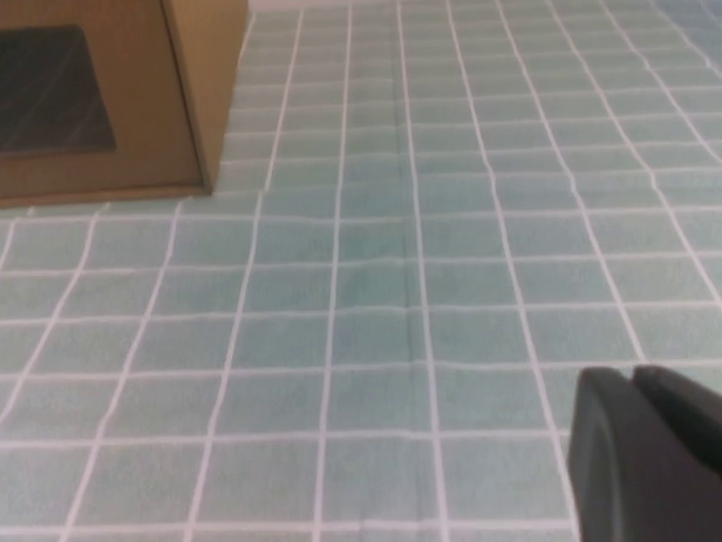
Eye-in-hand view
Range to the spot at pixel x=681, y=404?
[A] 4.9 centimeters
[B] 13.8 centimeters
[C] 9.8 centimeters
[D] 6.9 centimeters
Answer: [C]
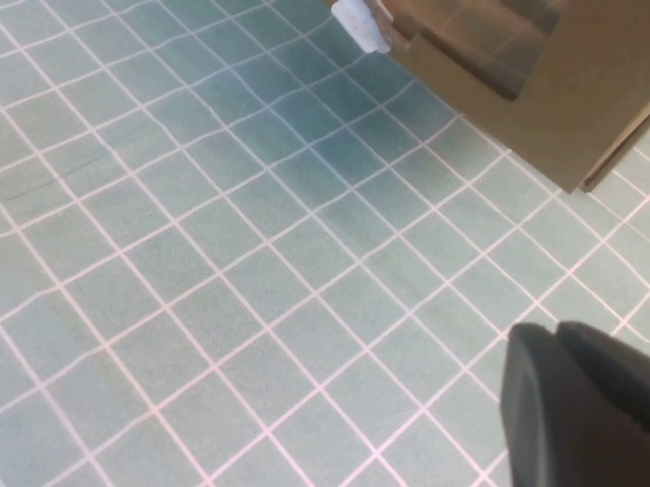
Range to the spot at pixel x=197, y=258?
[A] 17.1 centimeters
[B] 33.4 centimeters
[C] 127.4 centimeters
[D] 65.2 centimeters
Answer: [B]
